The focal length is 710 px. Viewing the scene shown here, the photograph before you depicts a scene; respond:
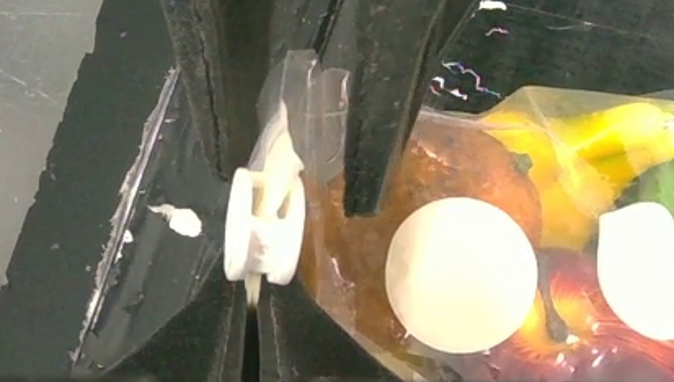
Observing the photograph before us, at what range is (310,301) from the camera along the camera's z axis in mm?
109

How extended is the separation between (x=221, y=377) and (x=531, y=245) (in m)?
0.081

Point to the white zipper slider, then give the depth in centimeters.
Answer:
(263, 227), 10.3 centimeters

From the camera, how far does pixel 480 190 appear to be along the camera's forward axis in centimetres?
15.0

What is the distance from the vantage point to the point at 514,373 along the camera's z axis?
142mm

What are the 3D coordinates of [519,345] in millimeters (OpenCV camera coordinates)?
(35, 30, 143)

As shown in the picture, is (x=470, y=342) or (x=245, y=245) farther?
(x=470, y=342)

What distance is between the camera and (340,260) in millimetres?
140

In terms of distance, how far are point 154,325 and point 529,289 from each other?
242 millimetres

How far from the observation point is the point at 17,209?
0.359 metres

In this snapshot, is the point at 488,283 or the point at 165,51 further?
the point at 165,51

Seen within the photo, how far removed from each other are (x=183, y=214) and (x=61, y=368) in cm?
9.9

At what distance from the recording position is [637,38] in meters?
0.311

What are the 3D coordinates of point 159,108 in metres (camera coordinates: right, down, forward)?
(-0.090, -0.042, 0.348)

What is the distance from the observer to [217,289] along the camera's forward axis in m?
0.112

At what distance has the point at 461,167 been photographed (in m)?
0.152

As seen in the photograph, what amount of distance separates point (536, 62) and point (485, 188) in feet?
0.606

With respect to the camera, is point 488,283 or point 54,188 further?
point 54,188
